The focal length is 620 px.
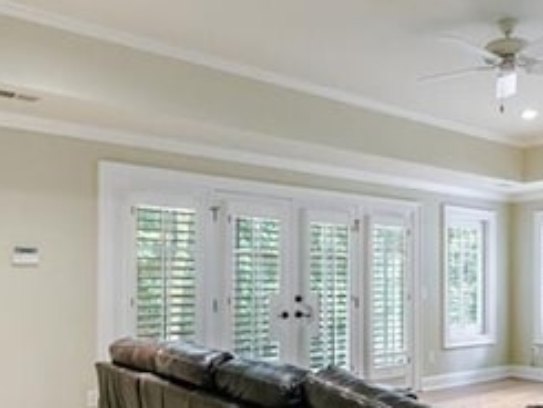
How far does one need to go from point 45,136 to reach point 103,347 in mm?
1616

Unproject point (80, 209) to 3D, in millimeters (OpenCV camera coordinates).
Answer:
(-1375, 85, 5192)

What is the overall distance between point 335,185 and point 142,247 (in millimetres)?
2061

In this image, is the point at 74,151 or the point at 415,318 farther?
the point at 415,318

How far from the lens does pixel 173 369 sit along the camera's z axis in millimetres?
3087

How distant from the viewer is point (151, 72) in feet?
15.7

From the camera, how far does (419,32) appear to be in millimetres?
4151

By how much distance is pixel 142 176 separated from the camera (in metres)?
5.42

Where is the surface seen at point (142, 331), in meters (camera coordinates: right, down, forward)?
(-0.99, 1.06, 5.26)

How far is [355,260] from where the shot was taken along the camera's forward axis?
646 cm

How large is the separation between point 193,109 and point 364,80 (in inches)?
54.6

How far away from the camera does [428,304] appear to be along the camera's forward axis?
271 inches

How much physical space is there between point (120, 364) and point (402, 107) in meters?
3.49

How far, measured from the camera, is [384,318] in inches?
258

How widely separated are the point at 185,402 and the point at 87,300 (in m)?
2.50

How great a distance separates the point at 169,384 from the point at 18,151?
2.61 metres

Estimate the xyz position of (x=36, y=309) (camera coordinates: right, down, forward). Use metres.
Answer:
(-1.65, 0.81, 4.96)

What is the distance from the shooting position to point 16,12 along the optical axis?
4374 mm

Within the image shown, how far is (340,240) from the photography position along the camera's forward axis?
21.0 feet

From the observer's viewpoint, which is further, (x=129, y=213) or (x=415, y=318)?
(x=415, y=318)
